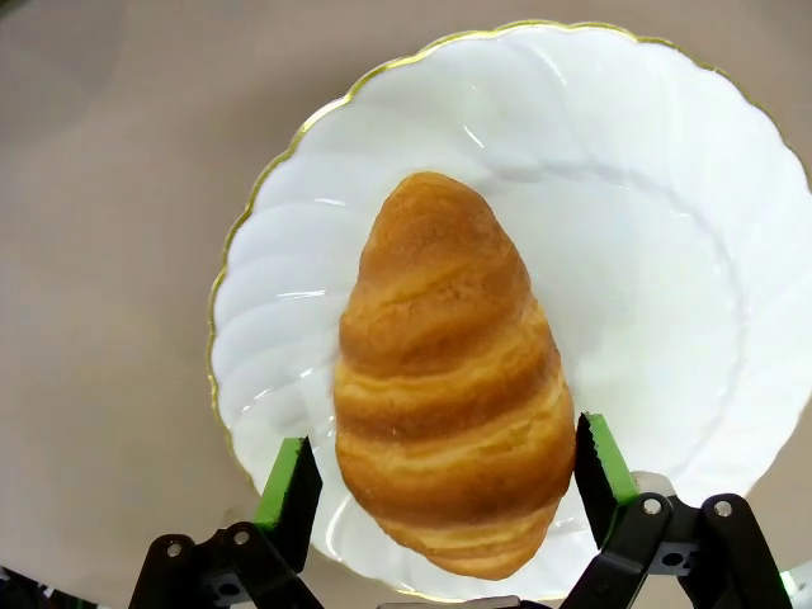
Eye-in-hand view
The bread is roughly 62 millimeters across.
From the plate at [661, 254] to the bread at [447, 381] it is 79 millimeters.
